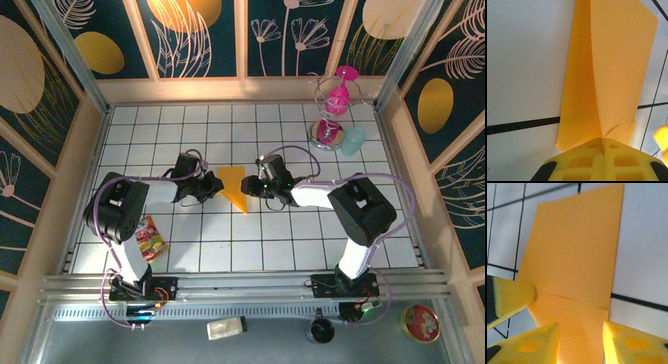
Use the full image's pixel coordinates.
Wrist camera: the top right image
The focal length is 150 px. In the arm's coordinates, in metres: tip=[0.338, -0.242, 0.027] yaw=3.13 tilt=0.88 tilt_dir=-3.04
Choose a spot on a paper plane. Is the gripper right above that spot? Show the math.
Paper plane: pixel (619, 68)
Where the gripper would land: (585, 136)
Offset right in the picture ~ 0.037 m
Offset up in the picture ~ 0.041 m
Picture right, in the arm's axes = (cos(yaw), sin(yaw)) = (cos(3.13), sin(3.13)) = (-1.000, 0.012)
Picture up, in the arm's axes = (-sin(yaw), cos(yaw)) = (-0.012, -1.000)
Move = offset right * picture right + offset up * picture up = 0.037 * (-1.000, 0.012) + 0.041 * (-0.012, -1.000) = (-0.037, -0.041) m
Goal = tip + move = (0.338, -0.242) + (-0.037, -0.041) = (0.301, -0.283) m
Length of the move = sqrt((-0.037)**2 + (-0.041)**2) = 0.055 m
Lined up (within 0.02 m)? 0.055 >= 0.02, so no
